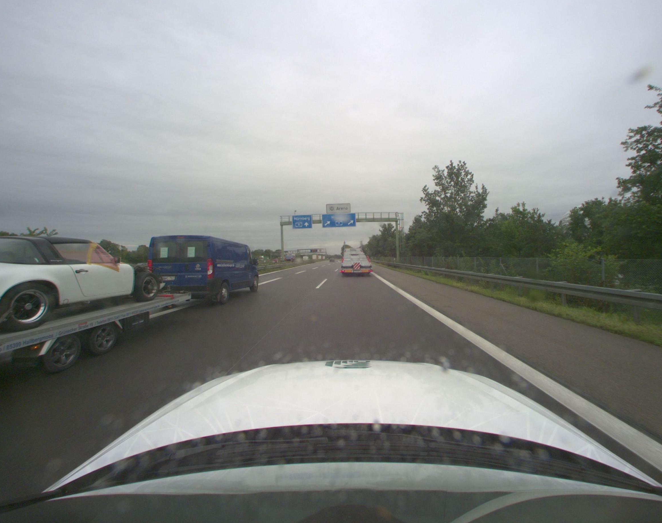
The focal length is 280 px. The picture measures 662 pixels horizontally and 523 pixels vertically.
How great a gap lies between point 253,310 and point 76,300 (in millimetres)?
4115

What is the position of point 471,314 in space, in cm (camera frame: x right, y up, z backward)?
(368, -135, -704)

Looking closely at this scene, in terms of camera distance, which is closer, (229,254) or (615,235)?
(229,254)

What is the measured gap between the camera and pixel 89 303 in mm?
4809

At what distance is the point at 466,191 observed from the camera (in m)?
29.4

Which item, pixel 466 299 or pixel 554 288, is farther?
pixel 466 299

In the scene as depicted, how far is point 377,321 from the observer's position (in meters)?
6.42

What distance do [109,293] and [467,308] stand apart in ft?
27.7

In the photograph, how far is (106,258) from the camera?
721 centimetres

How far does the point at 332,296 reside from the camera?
417 inches

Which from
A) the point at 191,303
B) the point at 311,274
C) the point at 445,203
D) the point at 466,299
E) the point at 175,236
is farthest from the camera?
the point at 445,203

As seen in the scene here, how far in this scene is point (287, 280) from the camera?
61.0 ft

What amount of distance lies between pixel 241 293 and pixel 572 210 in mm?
47533

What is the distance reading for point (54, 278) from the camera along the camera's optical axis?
4.13 meters

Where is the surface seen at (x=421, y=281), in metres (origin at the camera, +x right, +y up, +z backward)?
(5.50, -1.20, -16.41)

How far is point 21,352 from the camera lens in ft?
11.6

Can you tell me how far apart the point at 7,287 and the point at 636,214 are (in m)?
17.8

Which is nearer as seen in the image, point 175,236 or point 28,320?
point 28,320

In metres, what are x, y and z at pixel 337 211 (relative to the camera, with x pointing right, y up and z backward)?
(1.14, 7.94, -44.31)

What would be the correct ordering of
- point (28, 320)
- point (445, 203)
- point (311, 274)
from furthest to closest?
point (445, 203) → point (311, 274) → point (28, 320)

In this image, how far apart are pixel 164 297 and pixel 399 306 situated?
20.9 feet

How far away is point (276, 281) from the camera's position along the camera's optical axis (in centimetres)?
1816

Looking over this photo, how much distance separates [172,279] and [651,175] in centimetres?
1935
